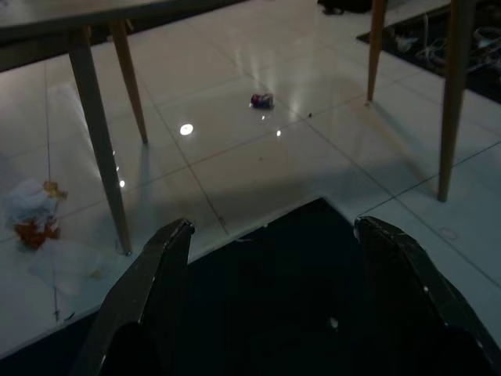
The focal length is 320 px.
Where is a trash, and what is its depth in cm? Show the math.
Location: (260, 101)
Edge pixels: (250, 101), (273, 101)
Span in pixels = 273 - 250 = 23 px
True span ≈ 10.6 cm
Distance from the camera = focal length × true span / span in pixels = 320 × 10.6 / 23 = 147.5 cm
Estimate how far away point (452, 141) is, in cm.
90.4
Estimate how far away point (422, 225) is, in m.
0.98
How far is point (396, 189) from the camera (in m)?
1.09
